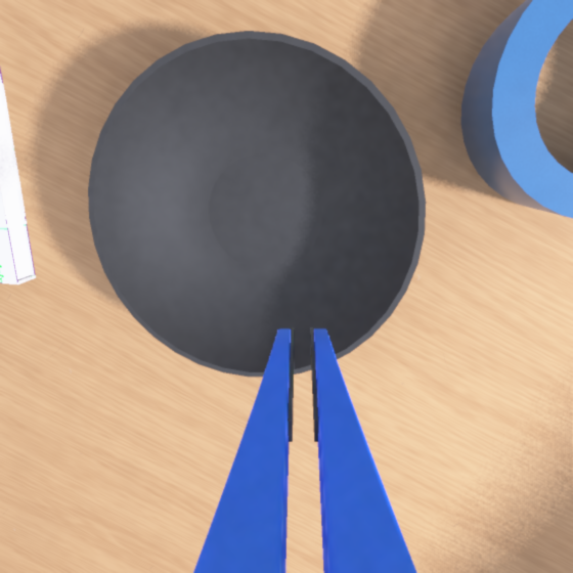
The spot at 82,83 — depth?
Maybe 238 mm.
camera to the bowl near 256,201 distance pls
Roughly 241 mm.
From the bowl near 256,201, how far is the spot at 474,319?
Just about 150 mm.
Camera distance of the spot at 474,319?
249 mm.
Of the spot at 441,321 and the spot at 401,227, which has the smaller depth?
The spot at 401,227, I think.
